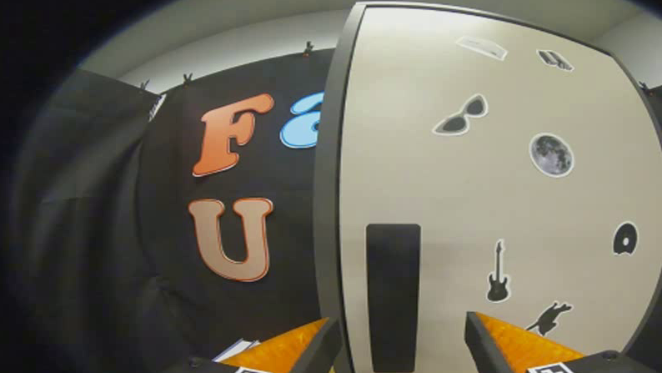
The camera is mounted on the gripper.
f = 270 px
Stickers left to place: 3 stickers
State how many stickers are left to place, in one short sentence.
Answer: There are 3 stickers left to place.
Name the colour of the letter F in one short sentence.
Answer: The letter F is orange.
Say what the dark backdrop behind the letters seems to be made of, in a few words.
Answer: Black fabric
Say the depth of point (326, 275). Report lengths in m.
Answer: 0.196 metres
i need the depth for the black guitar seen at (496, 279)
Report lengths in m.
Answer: 0.171 metres
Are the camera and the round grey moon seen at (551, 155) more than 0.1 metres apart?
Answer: yes
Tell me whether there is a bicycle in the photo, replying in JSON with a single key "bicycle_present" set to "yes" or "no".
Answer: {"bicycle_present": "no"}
